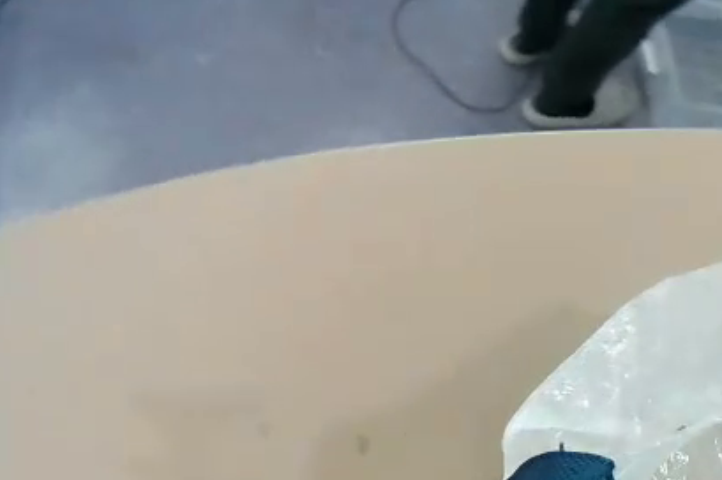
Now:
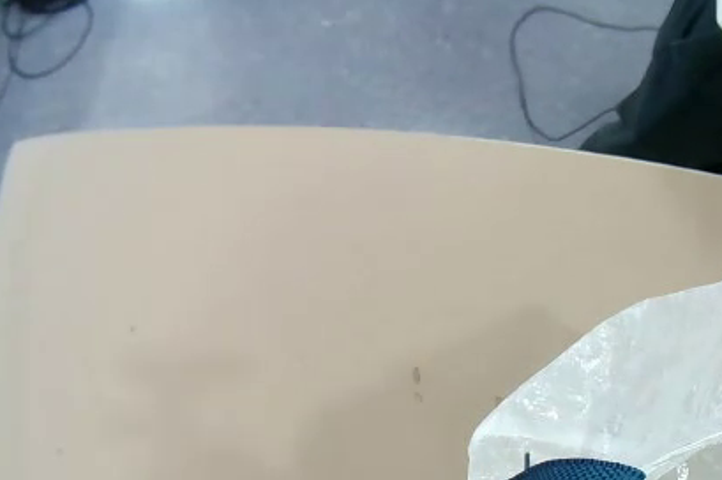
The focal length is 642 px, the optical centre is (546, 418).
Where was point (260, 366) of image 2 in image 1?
[115, 456]
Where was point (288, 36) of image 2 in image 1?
[169, 77]
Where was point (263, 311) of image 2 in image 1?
[107, 399]
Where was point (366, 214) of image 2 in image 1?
[187, 271]
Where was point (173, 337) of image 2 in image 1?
[32, 445]
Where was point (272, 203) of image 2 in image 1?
[95, 284]
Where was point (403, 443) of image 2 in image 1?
out of view
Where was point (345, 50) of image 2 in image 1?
[227, 78]
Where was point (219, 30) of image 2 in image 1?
[101, 88]
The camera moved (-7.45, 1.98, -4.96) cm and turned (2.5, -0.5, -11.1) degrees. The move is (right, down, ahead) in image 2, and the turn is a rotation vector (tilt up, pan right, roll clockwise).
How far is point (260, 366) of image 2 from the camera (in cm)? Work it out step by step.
In image 1: (115, 456)
Lens distortion: too large to triangulate
Depth by eye ~ 37.1 cm
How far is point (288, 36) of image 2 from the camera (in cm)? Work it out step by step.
In image 1: (169, 77)
Lens distortion: too large to triangulate
Depth by eye ~ 112.8 cm
